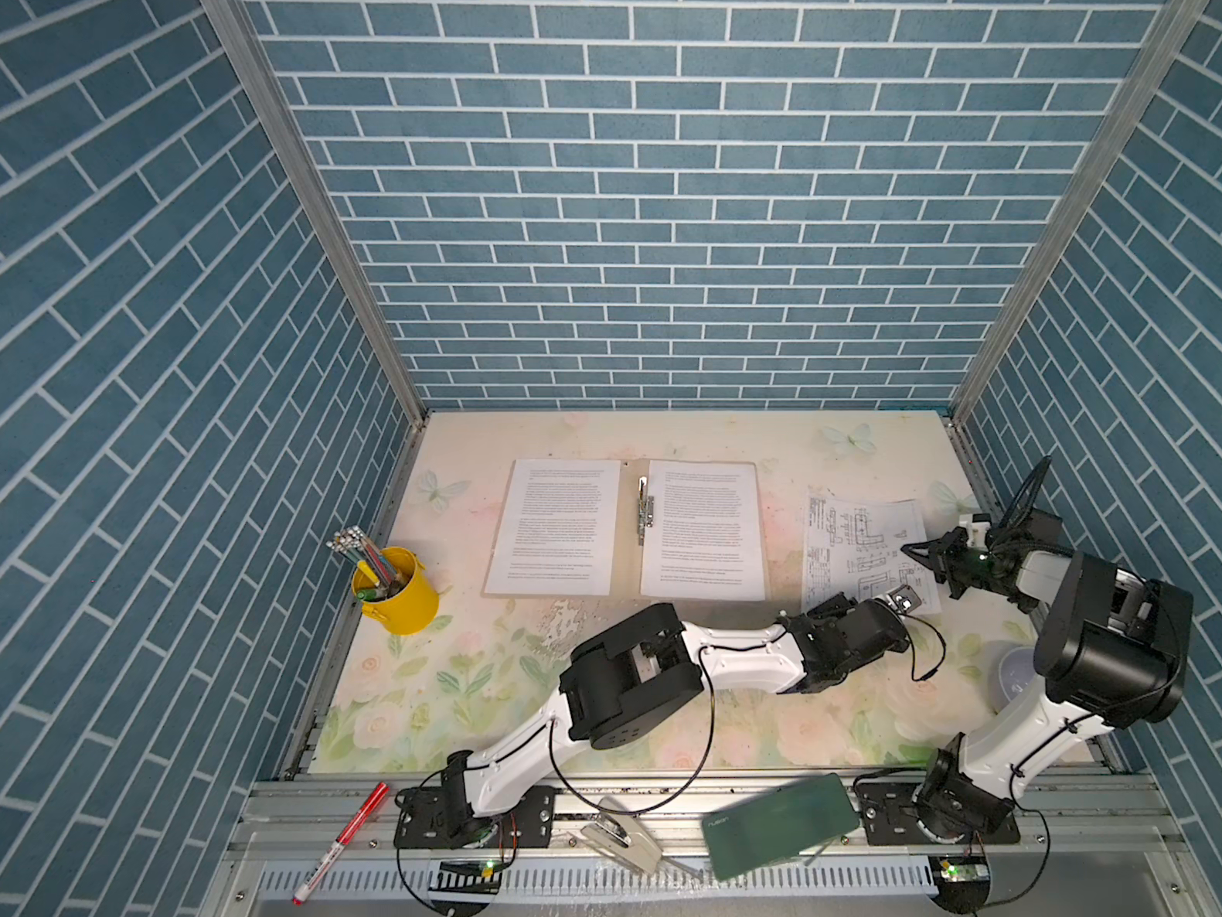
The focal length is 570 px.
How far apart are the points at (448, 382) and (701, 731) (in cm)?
86.4
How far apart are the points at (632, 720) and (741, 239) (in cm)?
78.4
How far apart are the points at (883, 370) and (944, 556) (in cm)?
48.6
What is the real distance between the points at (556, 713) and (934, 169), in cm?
94.0
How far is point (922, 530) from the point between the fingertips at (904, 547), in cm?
5.3
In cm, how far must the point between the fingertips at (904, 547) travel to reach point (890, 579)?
7.6
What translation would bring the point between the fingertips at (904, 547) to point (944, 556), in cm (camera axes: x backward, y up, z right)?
10.5, 0.3, 1.6
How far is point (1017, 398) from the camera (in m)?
1.087
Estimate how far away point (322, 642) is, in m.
0.946
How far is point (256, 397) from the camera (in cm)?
78.5
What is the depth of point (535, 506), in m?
1.084
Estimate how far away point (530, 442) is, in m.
1.190
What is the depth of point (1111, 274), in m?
0.859
